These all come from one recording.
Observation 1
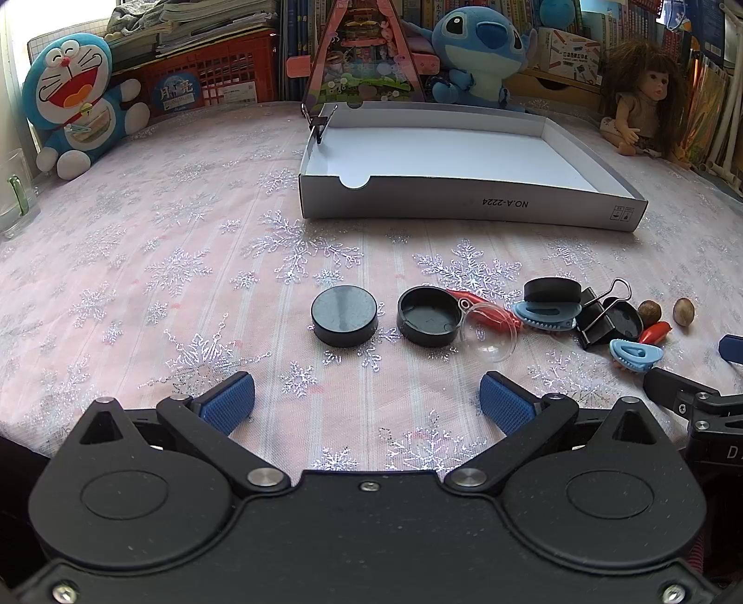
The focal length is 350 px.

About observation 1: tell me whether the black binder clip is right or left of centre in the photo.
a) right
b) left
a) right
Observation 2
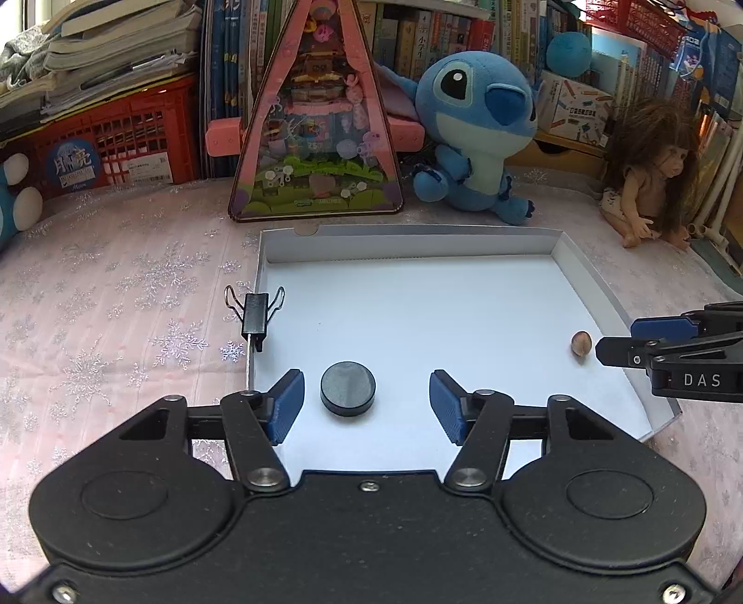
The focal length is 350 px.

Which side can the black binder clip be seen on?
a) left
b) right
a) left
